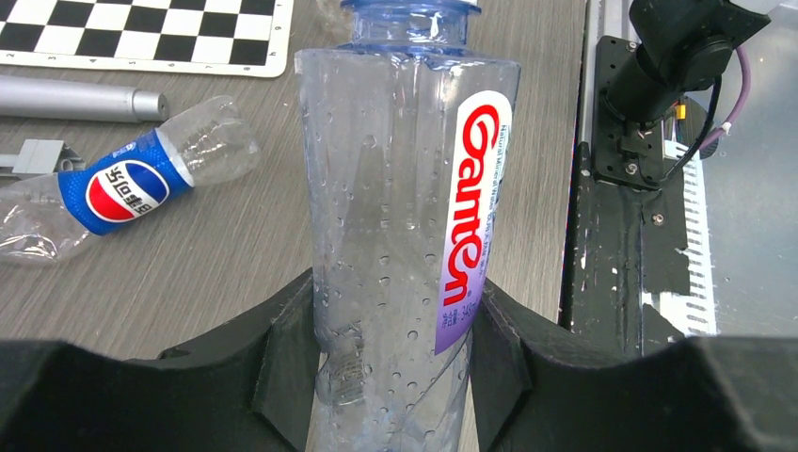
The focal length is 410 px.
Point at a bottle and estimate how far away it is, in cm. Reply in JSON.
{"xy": [408, 98], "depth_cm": 8.1}
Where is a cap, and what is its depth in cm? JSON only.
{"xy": [151, 105], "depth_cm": 35.9}
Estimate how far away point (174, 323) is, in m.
0.309
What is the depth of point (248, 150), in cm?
33.5
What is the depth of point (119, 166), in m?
0.294
